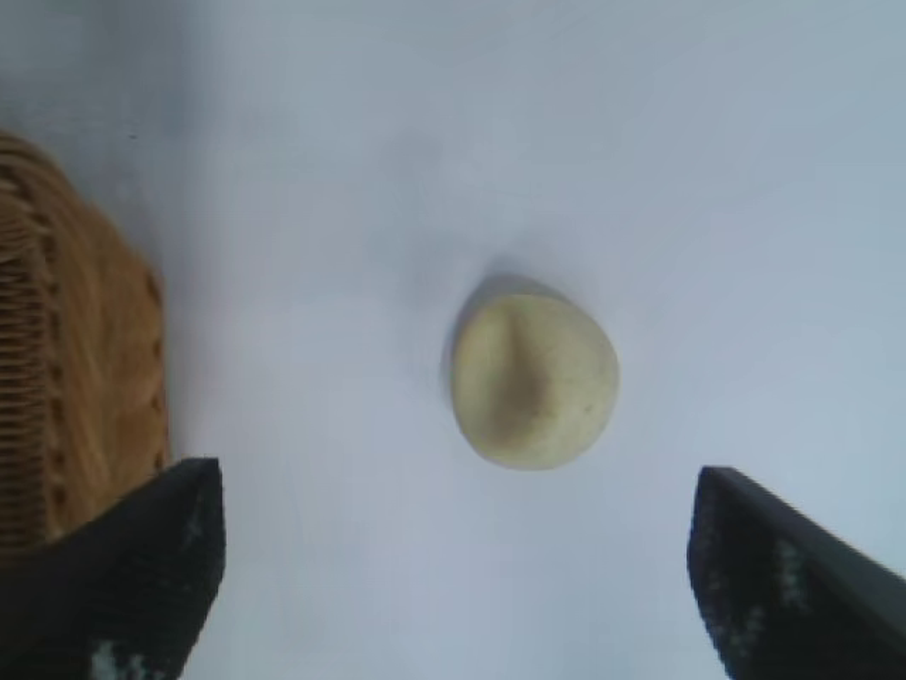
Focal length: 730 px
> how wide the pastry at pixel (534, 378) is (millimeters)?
roughly 67 millimeters
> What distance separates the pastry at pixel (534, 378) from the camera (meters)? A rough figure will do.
roughly 0.27 meters
